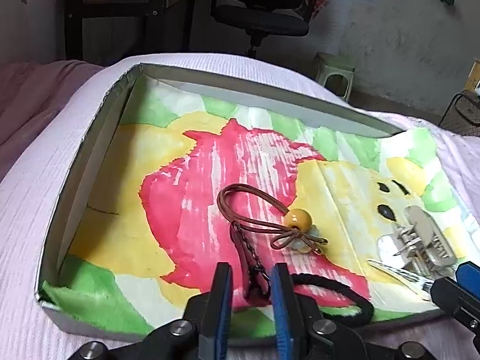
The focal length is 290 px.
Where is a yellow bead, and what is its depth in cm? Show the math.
Position in the image: (297, 218)
Edge pixels: (285, 214), (312, 224)
Size in pixels = √((312 − 285)² + (224 − 214)²) = 29 px
Physical size ≈ 1.7 cm
Depth = focal length × physical size / size in pixels = 290 × 1.7 / 29 = 17.0 cm
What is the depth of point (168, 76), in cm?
27.0
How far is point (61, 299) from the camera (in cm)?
8.6
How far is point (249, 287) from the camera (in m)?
0.139
